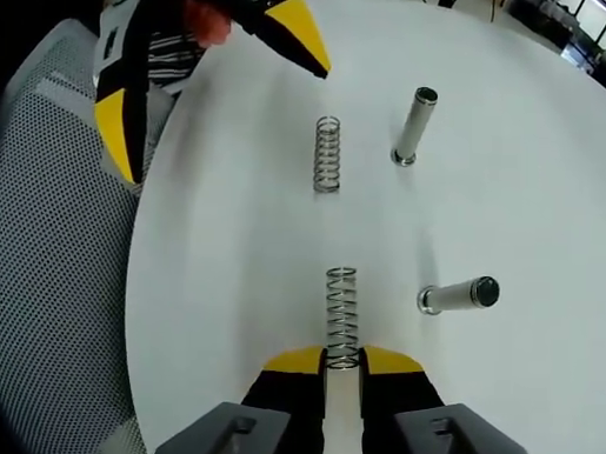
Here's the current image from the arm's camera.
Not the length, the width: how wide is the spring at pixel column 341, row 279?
It measures about 1.5 cm.
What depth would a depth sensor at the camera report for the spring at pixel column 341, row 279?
Looks like 13.3 cm.
